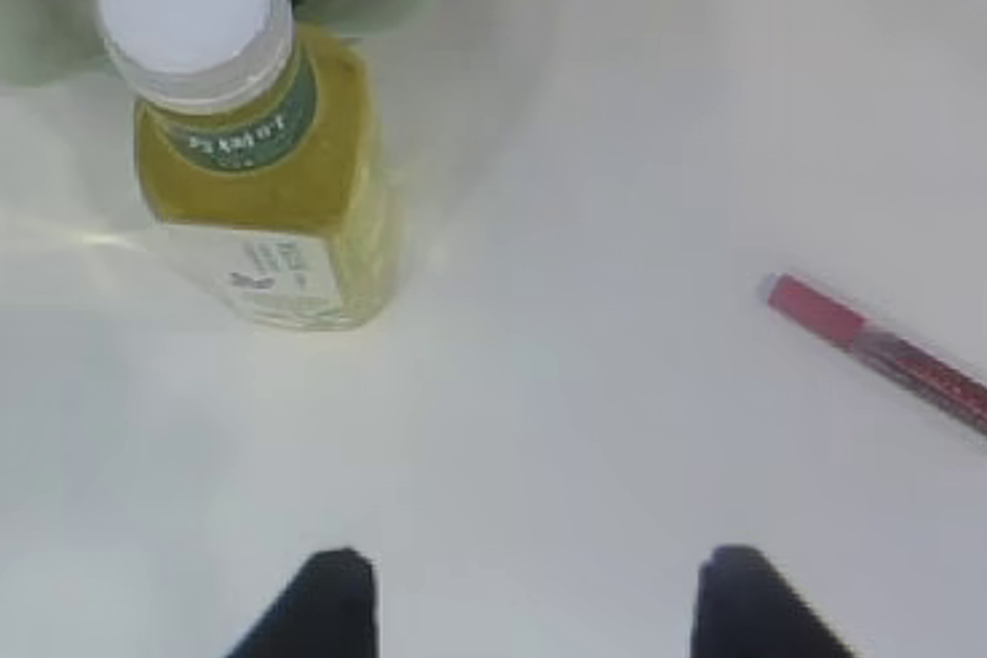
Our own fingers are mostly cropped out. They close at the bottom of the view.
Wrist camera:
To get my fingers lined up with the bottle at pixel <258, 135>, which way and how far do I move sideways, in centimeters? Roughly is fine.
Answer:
I'd say 7 cm to the left.
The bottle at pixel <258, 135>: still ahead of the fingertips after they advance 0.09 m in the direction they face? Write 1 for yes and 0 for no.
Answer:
1
